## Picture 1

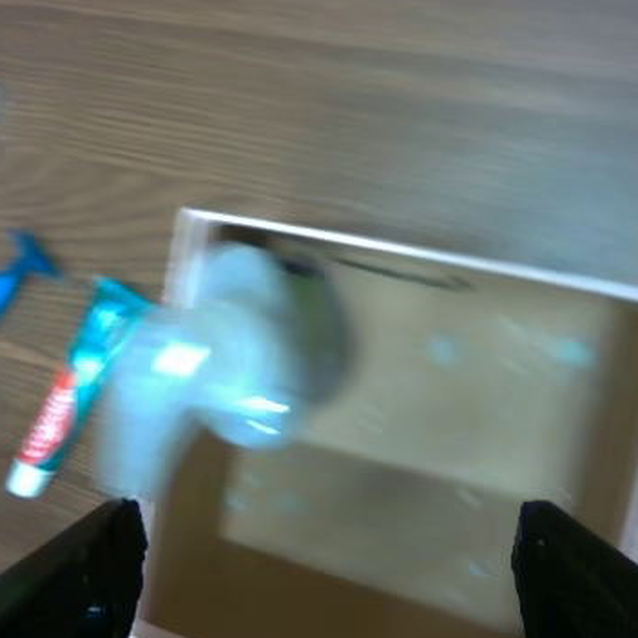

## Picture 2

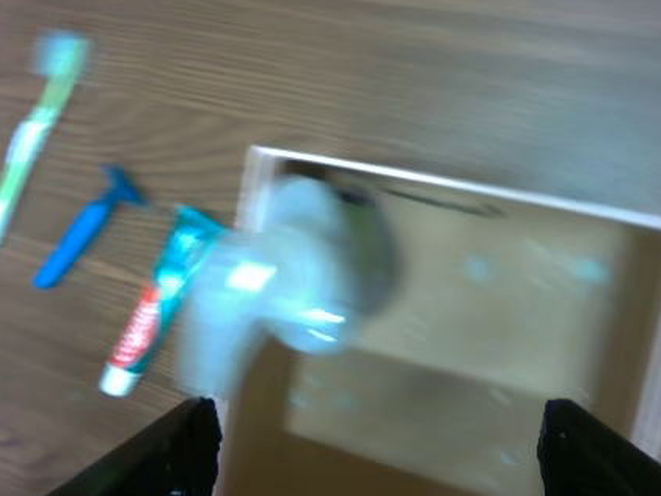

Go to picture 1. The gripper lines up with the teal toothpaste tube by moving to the left.
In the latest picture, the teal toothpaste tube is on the left.
